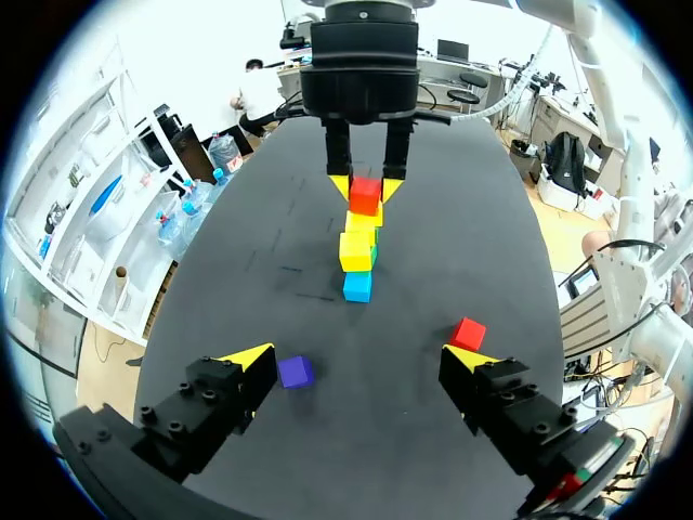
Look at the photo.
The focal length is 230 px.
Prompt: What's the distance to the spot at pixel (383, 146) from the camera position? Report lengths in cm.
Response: 47.4 cm.

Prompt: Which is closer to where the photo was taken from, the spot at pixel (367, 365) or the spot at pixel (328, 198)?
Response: The spot at pixel (367, 365).

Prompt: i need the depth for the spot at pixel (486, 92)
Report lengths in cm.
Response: 182.3 cm.

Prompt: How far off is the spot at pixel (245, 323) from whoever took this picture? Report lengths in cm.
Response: 28.6 cm.

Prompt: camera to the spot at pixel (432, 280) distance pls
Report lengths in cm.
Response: 29.5 cm.

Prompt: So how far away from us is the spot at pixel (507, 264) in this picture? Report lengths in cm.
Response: 29.3 cm.

